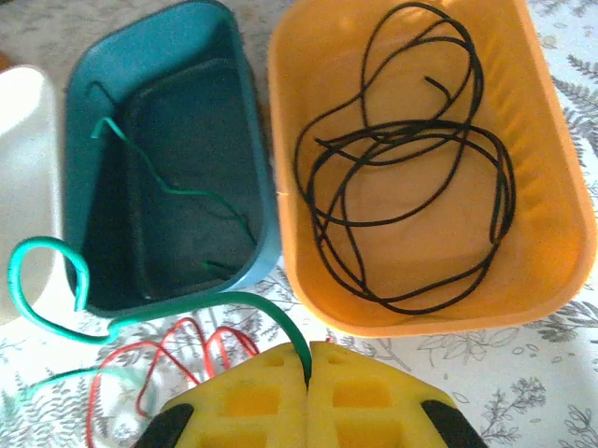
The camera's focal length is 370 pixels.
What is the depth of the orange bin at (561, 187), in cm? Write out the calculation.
Physical size ≈ 16.5 cm
Edge pixels: (277, 175), (574, 149)
Size in pixels = √((574 - 277)² + (175 - 149)²) = 298 px
Depth = focal length · physical size / size in pixels = 370 · 16.5 / 298 = 20.5 cm
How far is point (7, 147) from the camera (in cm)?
40.4
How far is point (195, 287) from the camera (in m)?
0.30
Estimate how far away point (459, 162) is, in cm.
26.5
